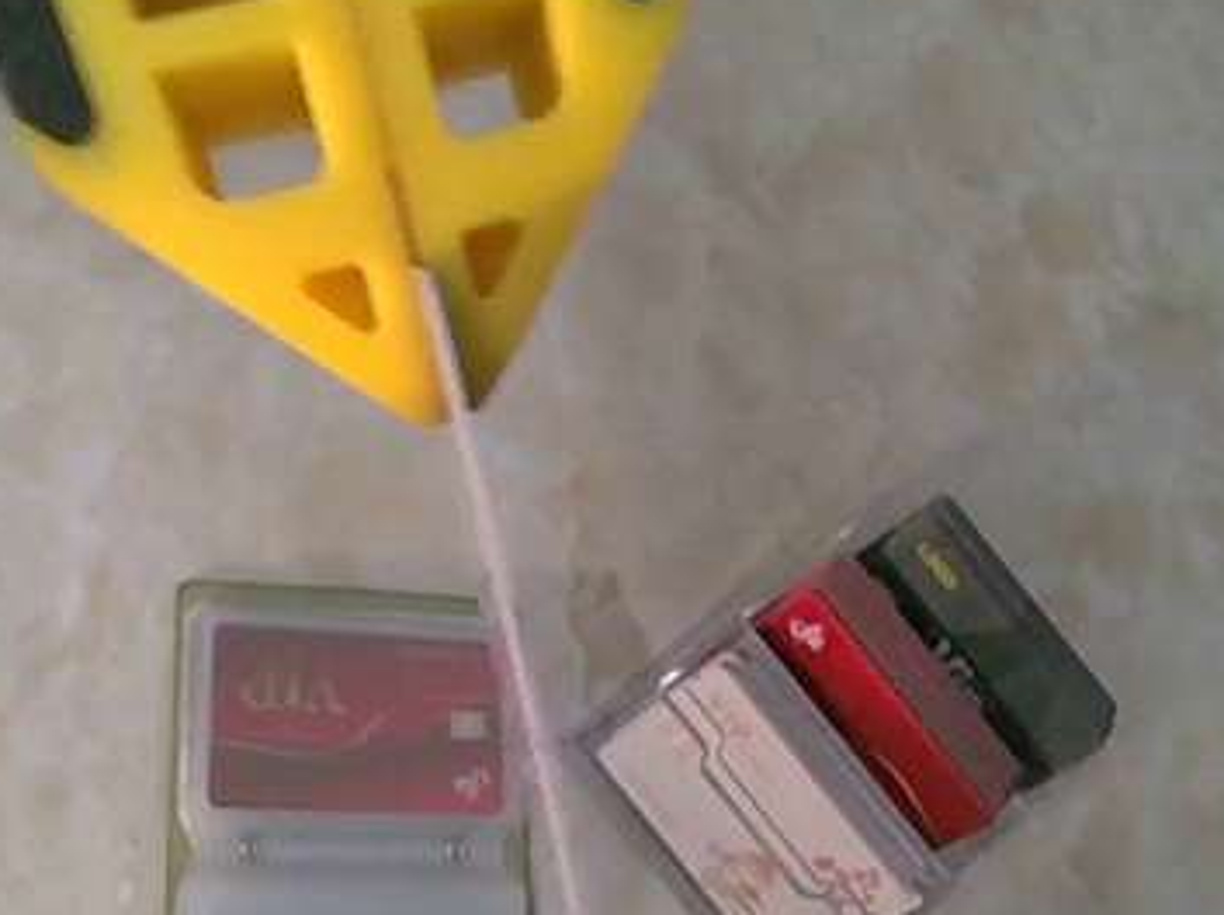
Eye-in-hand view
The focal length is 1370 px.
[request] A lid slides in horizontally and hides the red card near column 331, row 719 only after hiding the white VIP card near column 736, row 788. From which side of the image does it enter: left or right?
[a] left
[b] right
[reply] [b] right
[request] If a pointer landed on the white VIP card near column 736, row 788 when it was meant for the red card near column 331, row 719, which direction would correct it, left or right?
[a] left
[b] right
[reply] [a] left
